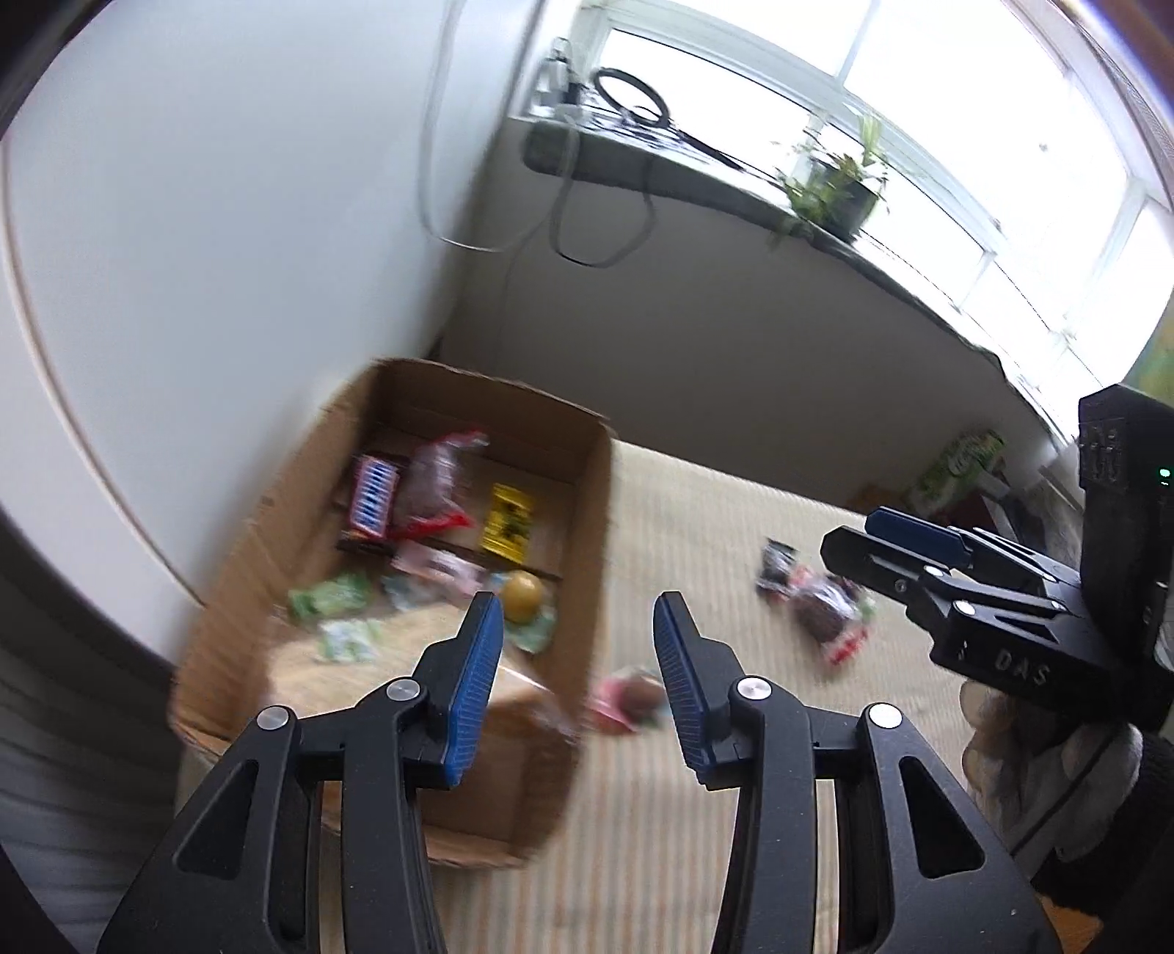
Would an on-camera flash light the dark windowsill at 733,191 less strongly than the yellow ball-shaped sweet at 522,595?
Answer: yes
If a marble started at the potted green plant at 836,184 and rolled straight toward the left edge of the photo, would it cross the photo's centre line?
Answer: yes
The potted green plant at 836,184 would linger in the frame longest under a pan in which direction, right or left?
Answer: right
